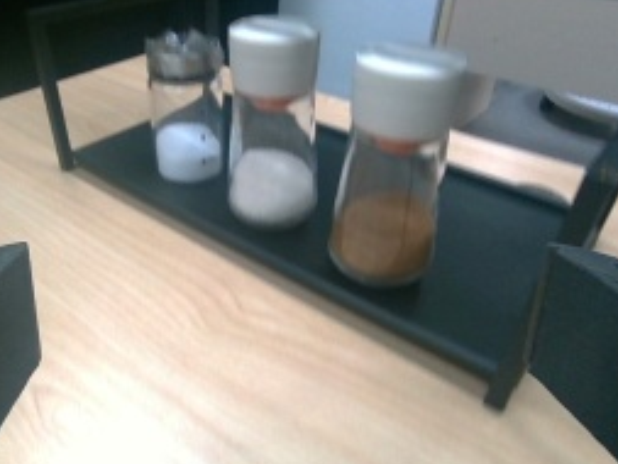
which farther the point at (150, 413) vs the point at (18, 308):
The point at (150, 413).
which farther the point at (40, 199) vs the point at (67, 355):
The point at (40, 199).
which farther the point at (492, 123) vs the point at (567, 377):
The point at (492, 123).
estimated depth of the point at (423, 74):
11.4 in.
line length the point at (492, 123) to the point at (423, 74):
85.9 in.
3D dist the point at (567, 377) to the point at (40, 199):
18.8 in.
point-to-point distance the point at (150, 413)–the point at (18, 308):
9.2 in.
